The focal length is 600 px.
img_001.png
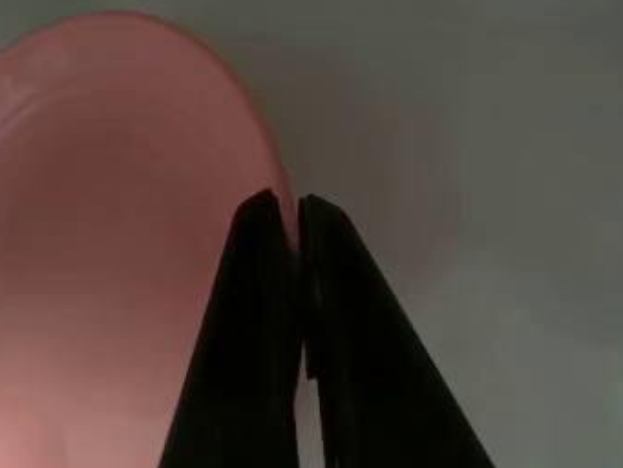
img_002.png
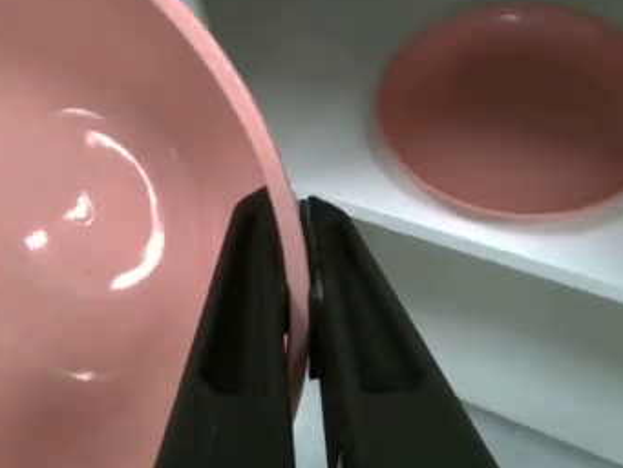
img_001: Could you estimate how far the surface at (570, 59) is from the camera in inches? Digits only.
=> 7.5
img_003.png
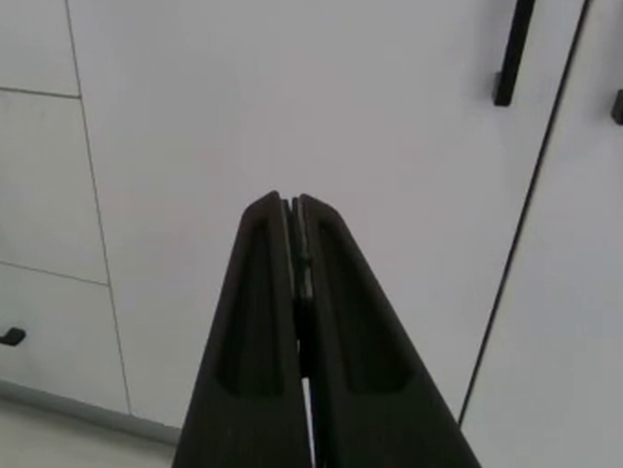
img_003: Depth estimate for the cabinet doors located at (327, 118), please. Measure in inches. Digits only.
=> 19.7
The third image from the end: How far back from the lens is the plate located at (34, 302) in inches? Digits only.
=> 6.9
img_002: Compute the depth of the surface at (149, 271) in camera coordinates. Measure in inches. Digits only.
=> 6.4
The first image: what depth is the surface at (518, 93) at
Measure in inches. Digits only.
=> 7.6
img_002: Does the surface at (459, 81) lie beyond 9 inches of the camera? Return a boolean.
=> true
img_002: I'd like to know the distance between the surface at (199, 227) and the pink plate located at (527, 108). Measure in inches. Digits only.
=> 11.7
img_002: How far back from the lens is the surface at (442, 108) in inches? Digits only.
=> 15.6
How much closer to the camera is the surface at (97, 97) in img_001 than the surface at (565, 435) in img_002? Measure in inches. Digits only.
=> 16.1
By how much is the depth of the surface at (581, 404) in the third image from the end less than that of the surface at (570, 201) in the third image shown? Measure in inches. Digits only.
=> 13.5
